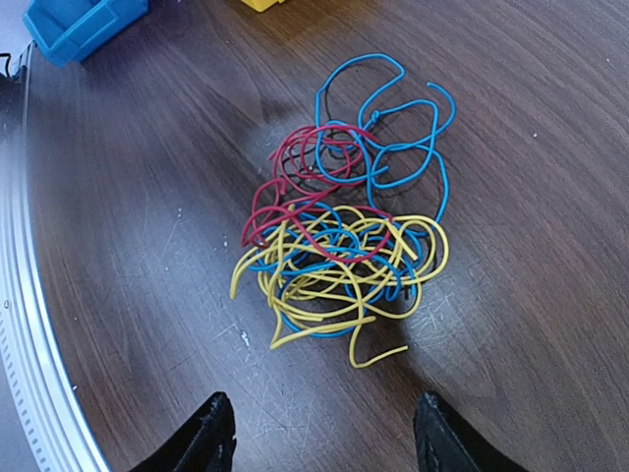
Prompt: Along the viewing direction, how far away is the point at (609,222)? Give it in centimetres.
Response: 15.3

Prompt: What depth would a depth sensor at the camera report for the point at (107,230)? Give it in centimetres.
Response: 24.0

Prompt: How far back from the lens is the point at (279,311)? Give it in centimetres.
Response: 16.0

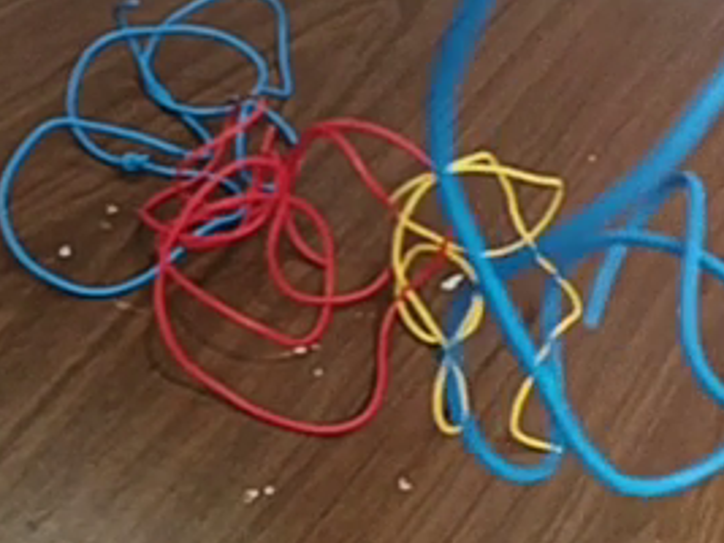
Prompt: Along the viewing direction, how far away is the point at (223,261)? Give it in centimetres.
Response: 27.8

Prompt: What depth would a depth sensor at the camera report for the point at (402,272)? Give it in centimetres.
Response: 29.6

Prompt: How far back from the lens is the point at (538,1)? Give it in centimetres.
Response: 42.2

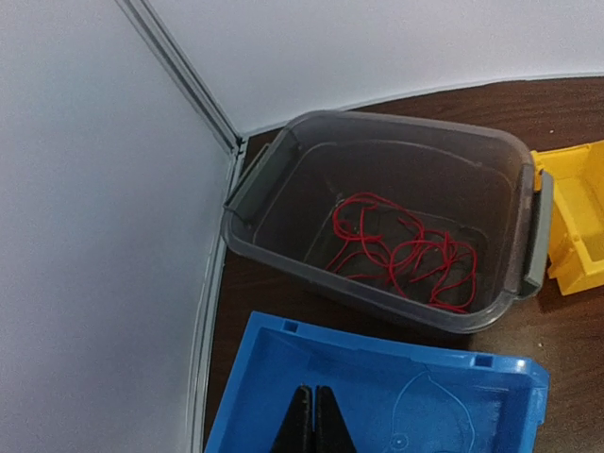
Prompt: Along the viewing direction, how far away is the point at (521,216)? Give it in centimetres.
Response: 18.2

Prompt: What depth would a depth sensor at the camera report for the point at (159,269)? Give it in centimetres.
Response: 38.4

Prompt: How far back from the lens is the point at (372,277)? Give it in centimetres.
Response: 34.3

